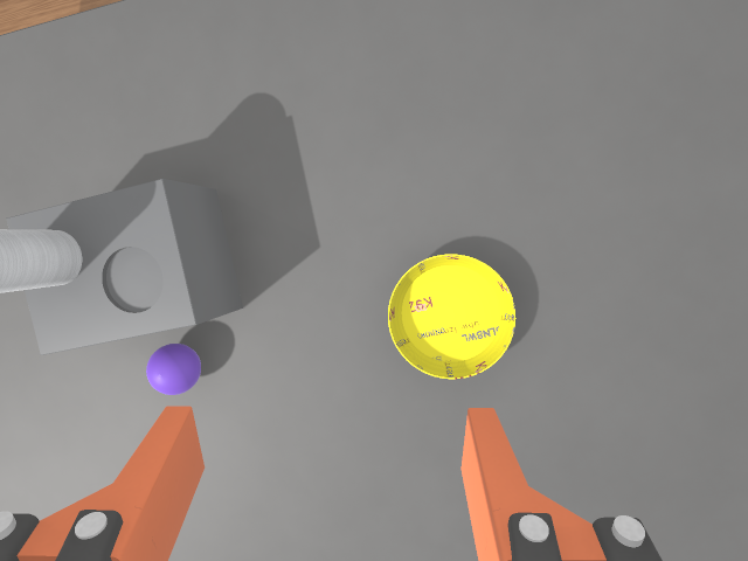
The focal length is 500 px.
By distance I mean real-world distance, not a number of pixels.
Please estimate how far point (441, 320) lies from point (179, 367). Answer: 19.9 centimeters
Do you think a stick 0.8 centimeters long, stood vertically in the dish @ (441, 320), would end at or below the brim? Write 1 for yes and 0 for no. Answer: 1
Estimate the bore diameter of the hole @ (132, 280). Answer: 4.4 centimeters
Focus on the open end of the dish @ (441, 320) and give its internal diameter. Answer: 8.8 centimeters
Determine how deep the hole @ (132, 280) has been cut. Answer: 0.4 centimeters
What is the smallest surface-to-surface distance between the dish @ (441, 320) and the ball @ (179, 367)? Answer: 15.3 centimeters
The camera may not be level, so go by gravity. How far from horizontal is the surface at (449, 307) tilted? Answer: 0 deg
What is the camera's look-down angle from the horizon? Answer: 80 deg
